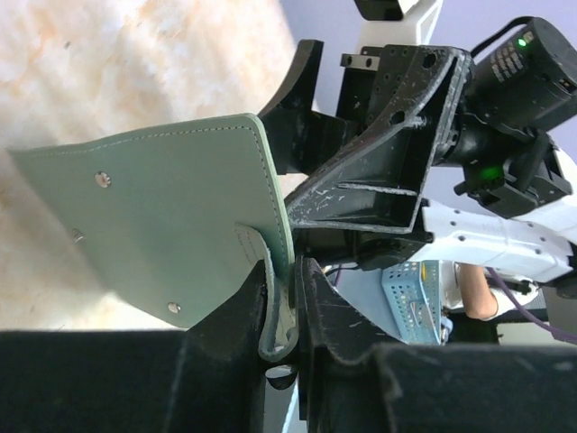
Prompt: For the surface at <129, 34> and the surface at <87, 78>, which is farther from the camera?
Response: The surface at <129, 34>.

Prompt: Looking at this photo, would you say the surface at <213, 345> is nearer to the camera than the surface at <262, 190>?
Response: Yes.

Prompt: Can you tell me whether the surface at <44, 308> or the surface at <27, 412> is closer to the camera?
Response: The surface at <27, 412>.

Prompt: How much distance separates the camera from the surface at <359, 152>? Round it. Write numbers in words.
Response: Twenty centimetres.

Prompt: Could you tell me how far apart the surface at <359, 152> and the surface at <87, 78> really are? Round it. Write numbers in words.
Response: Nineteen centimetres.

Prompt: Q: distance between the surface at <262, 190> and the surface at <213, 345>? Round it. Write numbers in words.
Response: Six centimetres.

